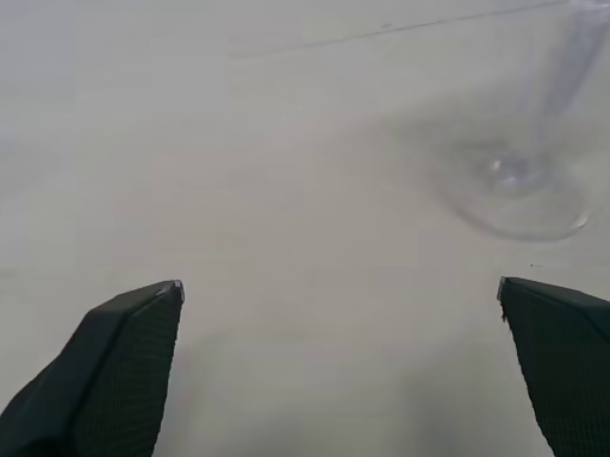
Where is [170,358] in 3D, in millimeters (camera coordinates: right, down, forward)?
(-26, 26, 91)

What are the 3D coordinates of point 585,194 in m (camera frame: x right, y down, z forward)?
(0.135, -0.016, 0.227)

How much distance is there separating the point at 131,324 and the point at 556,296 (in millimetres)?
73

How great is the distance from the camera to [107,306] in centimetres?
7.8

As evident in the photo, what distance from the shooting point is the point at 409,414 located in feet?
0.39

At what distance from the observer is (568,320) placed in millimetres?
77

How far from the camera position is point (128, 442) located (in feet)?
0.23

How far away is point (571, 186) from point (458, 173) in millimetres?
56

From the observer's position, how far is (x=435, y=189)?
0.22 meters

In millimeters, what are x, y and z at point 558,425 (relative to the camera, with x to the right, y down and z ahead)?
(43, 34, 78)

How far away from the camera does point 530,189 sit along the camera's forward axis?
0.23m

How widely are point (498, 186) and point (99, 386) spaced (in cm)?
20.8

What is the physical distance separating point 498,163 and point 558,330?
0.576 feet

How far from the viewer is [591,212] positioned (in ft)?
0.71

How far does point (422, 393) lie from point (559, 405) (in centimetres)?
4.8

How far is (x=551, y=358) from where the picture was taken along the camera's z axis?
0.08m

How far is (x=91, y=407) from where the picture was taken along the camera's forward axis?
0.06m

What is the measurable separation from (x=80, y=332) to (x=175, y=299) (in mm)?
28
